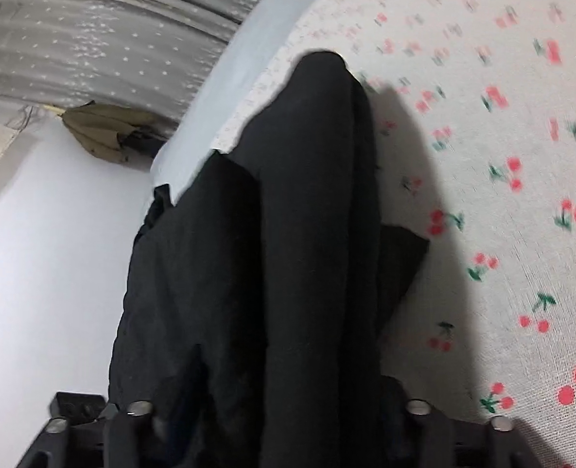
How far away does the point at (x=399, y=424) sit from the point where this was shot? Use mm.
67 millimetres.

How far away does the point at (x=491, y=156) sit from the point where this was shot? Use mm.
106 millimetres.

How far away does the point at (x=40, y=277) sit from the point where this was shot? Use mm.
1338 millimetres.

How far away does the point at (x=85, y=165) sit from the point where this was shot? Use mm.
1966 millimetres.

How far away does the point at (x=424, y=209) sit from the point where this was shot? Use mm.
132 millimetres.

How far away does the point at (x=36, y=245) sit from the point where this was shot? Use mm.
1417 millimetres.

